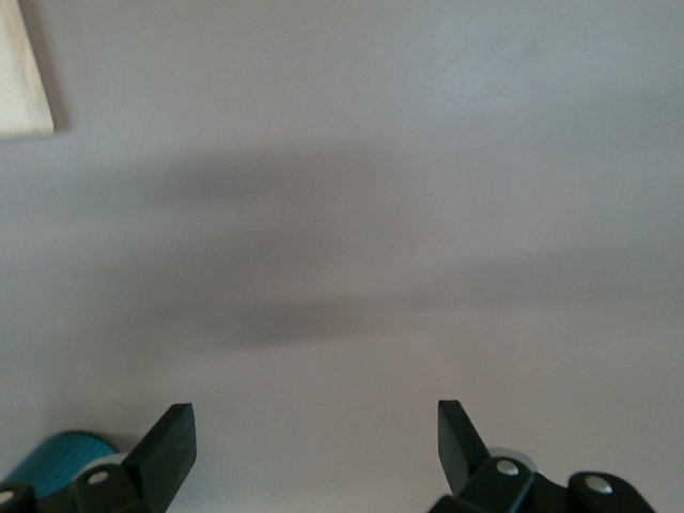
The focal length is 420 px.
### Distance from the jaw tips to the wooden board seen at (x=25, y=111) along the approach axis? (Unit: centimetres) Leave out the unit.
9.9

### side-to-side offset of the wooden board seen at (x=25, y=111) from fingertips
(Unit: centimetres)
left: 17.9

